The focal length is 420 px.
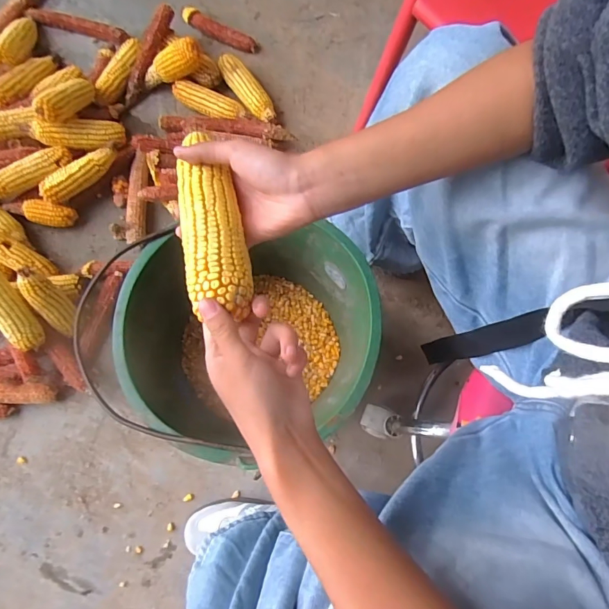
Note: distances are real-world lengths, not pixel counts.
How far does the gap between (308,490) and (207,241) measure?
183 mm

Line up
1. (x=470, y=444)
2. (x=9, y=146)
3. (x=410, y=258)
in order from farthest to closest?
1. (x=9, y=146)
2. (x=410, y=258)
3. (x=470, y=444)

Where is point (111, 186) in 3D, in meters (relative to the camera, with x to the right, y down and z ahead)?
(-0.354, -0.217, 0.778)

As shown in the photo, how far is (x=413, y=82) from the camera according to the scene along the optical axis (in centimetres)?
35.3

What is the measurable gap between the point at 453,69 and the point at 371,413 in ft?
1.626

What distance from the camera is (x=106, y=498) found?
0.677 m

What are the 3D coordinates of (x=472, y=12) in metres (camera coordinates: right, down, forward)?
(0.216, -0.376, 0.546)

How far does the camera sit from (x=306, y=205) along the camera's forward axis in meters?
0.316

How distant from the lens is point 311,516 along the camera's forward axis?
0.840 ft

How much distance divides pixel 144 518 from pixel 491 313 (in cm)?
60.3

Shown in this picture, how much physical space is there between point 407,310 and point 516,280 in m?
0.361

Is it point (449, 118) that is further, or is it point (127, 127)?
point (127, 127)

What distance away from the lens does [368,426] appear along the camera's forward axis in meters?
0.673

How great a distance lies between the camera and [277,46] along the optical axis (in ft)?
2.890

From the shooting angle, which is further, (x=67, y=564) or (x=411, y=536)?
(x=67, y=564)

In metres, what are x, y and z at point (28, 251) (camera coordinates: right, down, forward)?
(-0.461, -0.088, 0.707)

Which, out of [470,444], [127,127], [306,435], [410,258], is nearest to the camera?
[306,435]

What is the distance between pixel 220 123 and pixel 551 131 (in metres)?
0.623

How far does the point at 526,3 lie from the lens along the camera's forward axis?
0.552 metres

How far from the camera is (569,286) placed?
382 mm

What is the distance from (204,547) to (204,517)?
0.114 metres

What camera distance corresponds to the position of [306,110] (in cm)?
84.4

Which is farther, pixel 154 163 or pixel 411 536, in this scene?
pixel 154 163
